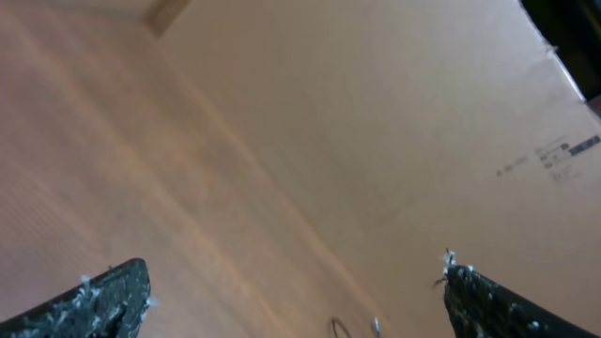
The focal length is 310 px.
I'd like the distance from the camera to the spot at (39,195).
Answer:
It's 38.9 cm away.
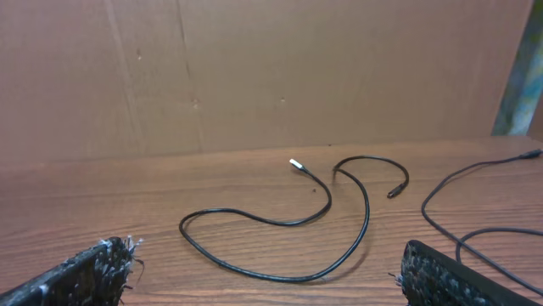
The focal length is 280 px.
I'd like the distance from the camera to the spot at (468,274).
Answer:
It's 6.7 cm away.
